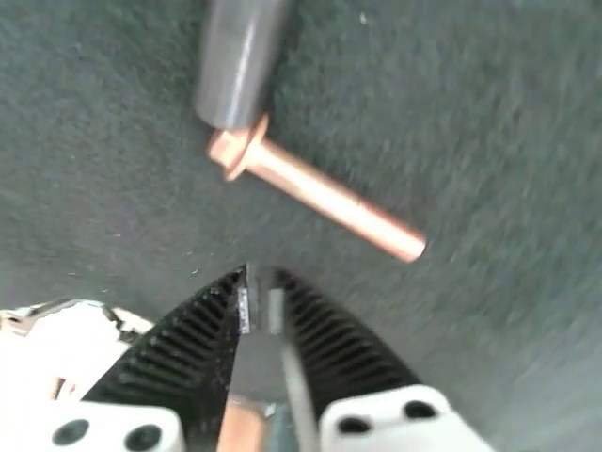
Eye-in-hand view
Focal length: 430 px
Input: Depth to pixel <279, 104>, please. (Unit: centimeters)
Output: The depth is 11.7 centimeters.
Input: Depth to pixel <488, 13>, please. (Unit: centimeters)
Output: The depth is 8.8 centimeters.
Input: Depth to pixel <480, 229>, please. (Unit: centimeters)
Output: The depth is 12.6 centimeters.
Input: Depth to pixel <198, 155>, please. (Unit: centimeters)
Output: The depth is 13.6 centimeters.
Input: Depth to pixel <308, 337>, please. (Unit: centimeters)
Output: The depth is 10.1 centimeters.
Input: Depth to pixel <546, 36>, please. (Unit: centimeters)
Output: The depth is 8.8 centimeters.
